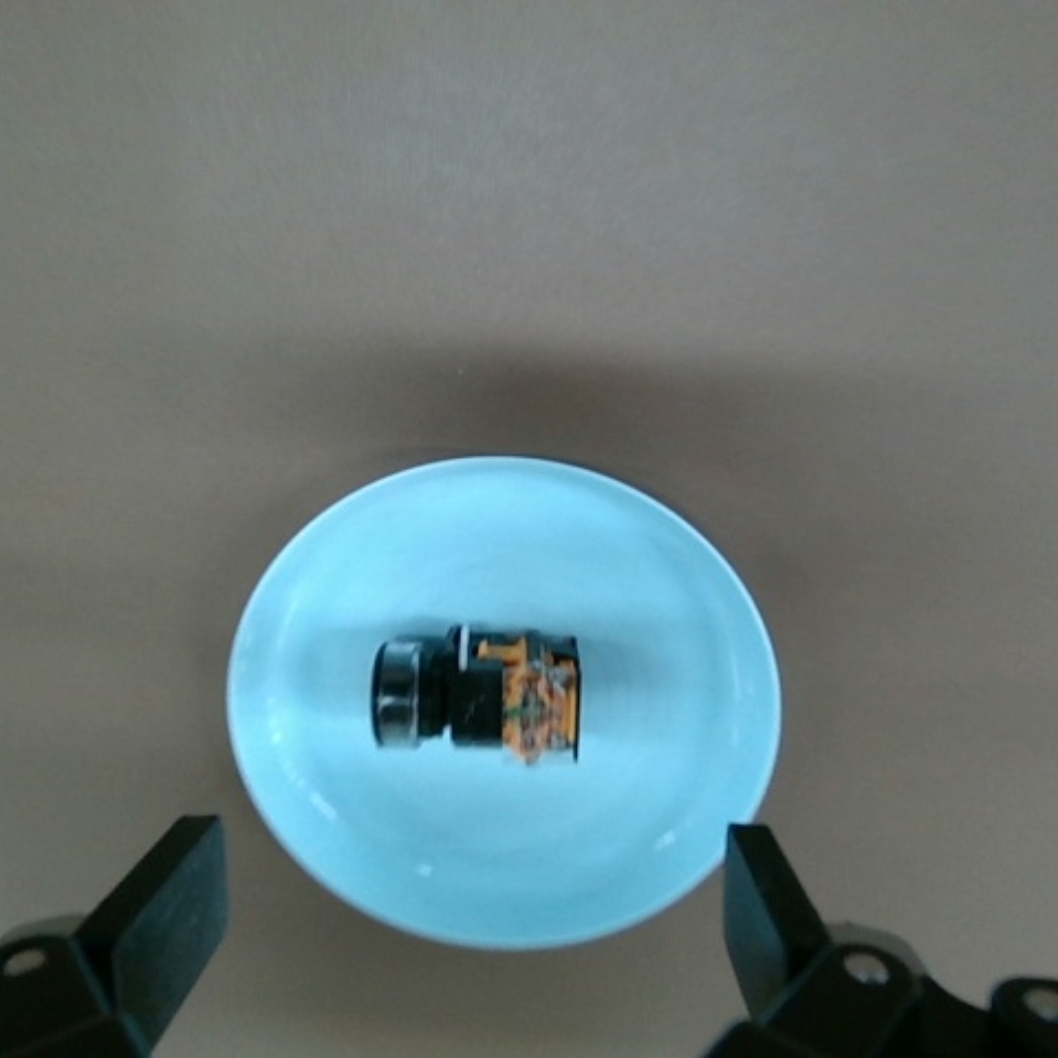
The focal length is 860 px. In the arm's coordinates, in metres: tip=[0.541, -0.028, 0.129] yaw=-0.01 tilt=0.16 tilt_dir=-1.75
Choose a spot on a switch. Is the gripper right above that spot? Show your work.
Switch: pixel (483, 695)
Going straight down, the gripper lands at: (513, 603)
Error right in the picture ≈ -0.009 m
Error up in the picture ≈ -0.020 m
Picture right, in the arm's axes = (cos(yaw), sin(yaw)) = (cos(-0.01), sin(-0.01)) = (1.000, -0.010)
Picture up, in the arm's axes = (-sin(yaw), cos(yaw)) = (0.010, 1.000)
Move = error right × picture right + error up × picture up = -0.009 × (1.000, -0.010) + (-0.020) × (0.010, 1.000) = (-0.009, -0.020) m
New position = tip + move = (0.541, -0.028) + (-0.009, -0.020) = (0.532, -0.048) m
Distance to move = √((-0.009)² + (-0.020)²) = 0.022 m
Lined up (within 0.02 m)? 0.022 ≥ 0.02, so no
